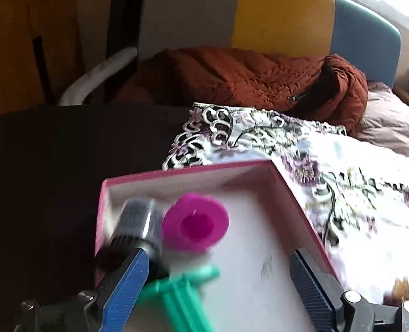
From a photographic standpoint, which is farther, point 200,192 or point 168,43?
point 168,43

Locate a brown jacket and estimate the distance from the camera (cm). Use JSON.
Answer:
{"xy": [252, 81], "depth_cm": 60.1}

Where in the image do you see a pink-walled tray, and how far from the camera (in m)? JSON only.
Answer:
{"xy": [297, 211], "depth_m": 0.203}

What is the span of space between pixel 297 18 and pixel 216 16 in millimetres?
304

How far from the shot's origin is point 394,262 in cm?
18.3

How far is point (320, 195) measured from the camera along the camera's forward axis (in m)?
0.257

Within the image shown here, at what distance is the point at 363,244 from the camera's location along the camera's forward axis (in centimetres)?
20.2

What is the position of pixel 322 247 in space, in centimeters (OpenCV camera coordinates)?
(10.3, 7.0, 16.7)

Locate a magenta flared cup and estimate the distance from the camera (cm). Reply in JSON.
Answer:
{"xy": [195, 223], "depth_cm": 19.2}

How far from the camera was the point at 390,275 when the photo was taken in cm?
17.1

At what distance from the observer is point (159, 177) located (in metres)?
0.229

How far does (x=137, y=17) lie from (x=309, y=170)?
92.3 cm

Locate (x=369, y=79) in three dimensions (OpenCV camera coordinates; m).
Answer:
(0.694, -0.399, 0.716)

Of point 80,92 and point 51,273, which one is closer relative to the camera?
point 51,273

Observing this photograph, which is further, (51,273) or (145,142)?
(145,142)

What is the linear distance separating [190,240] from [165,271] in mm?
44

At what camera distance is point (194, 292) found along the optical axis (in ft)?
0.454

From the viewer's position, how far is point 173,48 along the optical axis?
2.594ft

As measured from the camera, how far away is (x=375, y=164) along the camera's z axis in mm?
321

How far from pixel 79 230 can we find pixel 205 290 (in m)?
0.148
